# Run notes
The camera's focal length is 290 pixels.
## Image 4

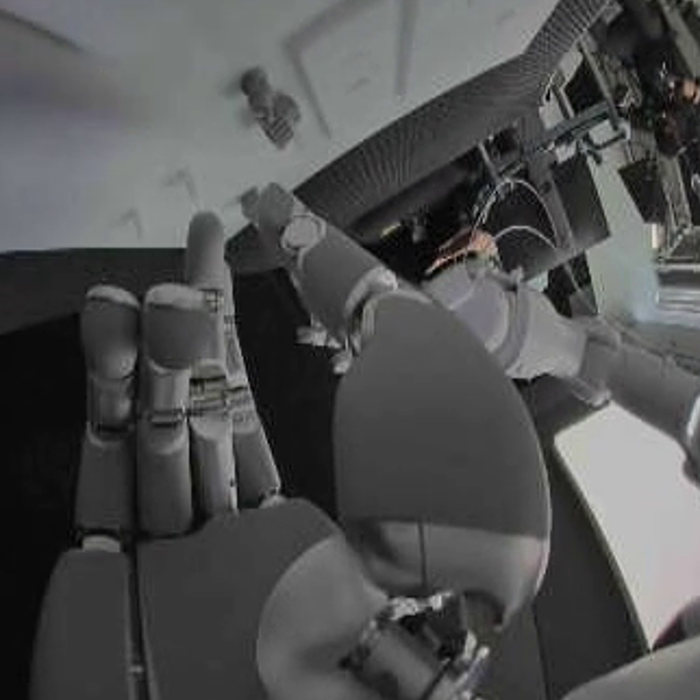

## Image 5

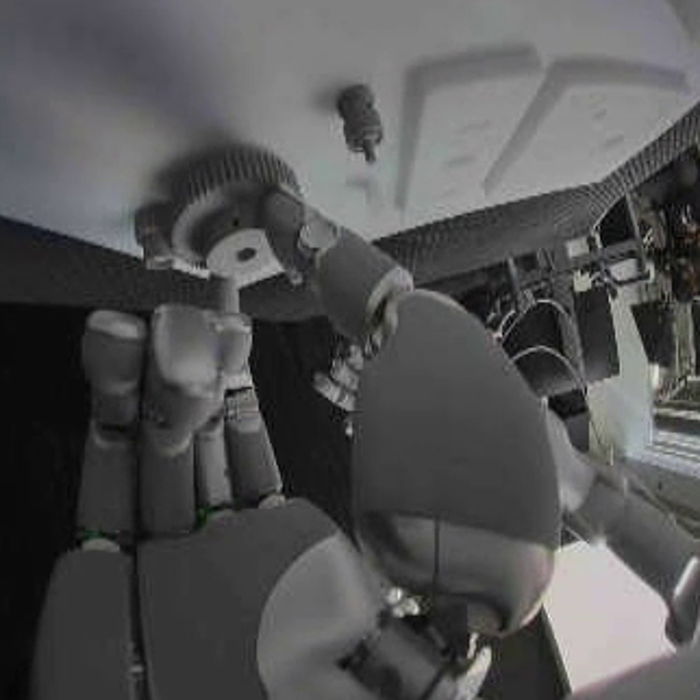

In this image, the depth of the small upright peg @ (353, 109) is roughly 8.6 centimeters.
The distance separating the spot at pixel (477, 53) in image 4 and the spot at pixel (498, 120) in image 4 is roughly 34.0 centimeters.
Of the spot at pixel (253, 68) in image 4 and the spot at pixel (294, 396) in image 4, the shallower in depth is the spot at pixel (253, 68) in image 4.
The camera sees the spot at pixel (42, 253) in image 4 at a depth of 10.4 centimeters.
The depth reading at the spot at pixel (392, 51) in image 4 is 13.9 centimeters.
